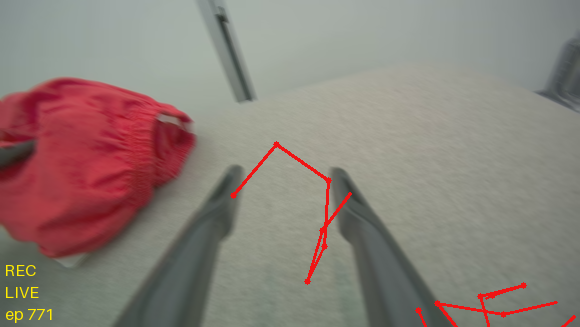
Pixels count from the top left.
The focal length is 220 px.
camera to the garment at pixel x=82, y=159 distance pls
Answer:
approx. 178 mm
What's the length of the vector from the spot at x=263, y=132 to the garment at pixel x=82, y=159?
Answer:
approx. 179 mm
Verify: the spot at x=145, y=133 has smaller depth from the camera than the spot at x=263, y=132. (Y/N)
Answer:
Y
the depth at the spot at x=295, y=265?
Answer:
approx. 151 mm
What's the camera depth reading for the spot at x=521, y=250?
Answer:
approx. 129 mm
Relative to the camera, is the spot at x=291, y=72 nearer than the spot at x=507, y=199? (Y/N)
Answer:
N
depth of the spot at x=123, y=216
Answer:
approx. 193 mm
